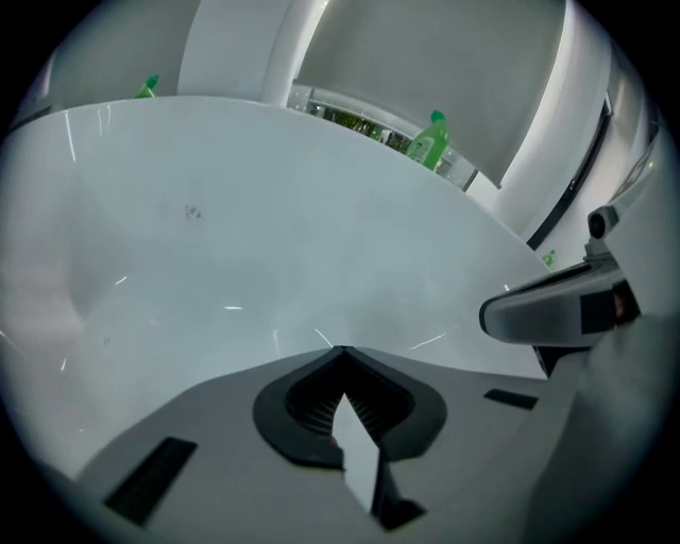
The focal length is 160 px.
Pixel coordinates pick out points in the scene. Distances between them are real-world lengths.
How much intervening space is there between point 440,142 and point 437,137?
13 mm

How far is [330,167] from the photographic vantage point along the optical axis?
207mm

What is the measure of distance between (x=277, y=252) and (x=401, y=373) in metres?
0.277

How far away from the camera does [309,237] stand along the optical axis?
273 millimetres

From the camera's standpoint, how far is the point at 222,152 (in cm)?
17.5

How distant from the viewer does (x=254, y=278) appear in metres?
0.305

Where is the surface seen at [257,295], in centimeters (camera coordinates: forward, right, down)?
(31.7, -17.6, 5.4)

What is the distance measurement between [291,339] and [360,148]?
38.2 centimetres

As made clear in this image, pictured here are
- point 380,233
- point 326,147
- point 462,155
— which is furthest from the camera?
point 462,155

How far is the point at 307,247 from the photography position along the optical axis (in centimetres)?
28.4

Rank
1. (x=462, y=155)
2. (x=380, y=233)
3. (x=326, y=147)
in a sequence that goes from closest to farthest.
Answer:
(x=326, y=147) → (x=380, y=233) → (x=462, y=155)

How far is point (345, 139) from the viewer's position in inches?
7.33

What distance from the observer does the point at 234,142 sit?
0.170m

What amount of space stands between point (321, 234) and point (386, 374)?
23.7 cm

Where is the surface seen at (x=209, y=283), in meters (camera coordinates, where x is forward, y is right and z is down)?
(0.281, -0.273, 0.026)

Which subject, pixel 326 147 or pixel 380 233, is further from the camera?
pixel 380 233

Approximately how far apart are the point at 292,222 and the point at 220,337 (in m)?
0.289

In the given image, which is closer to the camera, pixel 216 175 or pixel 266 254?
pixel 216 175

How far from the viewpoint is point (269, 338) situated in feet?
1.058

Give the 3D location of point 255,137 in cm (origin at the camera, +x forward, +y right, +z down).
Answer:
(17.2, -12.0, -18.8)

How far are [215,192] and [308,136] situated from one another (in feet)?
0.571

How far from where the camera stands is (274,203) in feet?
0.766

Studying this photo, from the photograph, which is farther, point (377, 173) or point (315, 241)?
point (315, 241)
